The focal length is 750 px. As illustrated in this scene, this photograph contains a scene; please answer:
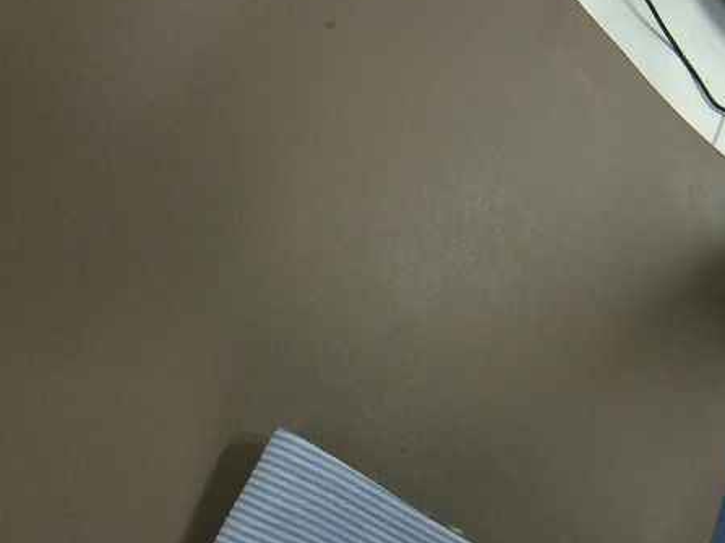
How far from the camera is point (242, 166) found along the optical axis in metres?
0.257

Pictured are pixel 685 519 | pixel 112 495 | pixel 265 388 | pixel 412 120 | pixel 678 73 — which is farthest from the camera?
pixel 678 73

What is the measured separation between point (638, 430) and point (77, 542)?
0.230 metres

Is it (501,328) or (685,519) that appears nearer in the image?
(501,328)

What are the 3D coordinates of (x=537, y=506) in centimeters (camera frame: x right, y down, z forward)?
(6.8, 9.1, 29.0)

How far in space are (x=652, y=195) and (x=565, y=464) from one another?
0.143 metres

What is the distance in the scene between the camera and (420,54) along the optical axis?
0.305 metres

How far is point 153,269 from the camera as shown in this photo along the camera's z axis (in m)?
0.235

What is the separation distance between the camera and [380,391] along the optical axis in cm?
26.6

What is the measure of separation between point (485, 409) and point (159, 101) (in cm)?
16.1

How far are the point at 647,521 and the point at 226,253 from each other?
0.213 meters

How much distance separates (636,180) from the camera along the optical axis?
1.170 feet

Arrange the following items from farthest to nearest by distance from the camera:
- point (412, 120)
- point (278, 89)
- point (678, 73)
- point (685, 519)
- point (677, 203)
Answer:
point (678, 73)
point (677, 203)
point (685, 519)
point (412, 120)
point (278, 89)

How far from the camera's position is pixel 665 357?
0.344 m

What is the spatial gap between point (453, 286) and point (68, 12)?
0.529ft

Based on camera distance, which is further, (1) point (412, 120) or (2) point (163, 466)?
(1) point (412, 120)

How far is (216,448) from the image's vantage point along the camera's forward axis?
234mm

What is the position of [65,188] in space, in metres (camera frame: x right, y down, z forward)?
(-0.087, -0.024, 0.227)

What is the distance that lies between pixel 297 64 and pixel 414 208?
68 millimetres

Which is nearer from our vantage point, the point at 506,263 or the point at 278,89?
the point at 278,89

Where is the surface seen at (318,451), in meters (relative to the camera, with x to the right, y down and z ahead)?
(-0.014, 0.058, 0.244)

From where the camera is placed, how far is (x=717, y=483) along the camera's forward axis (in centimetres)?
34.5

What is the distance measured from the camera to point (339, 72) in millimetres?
283
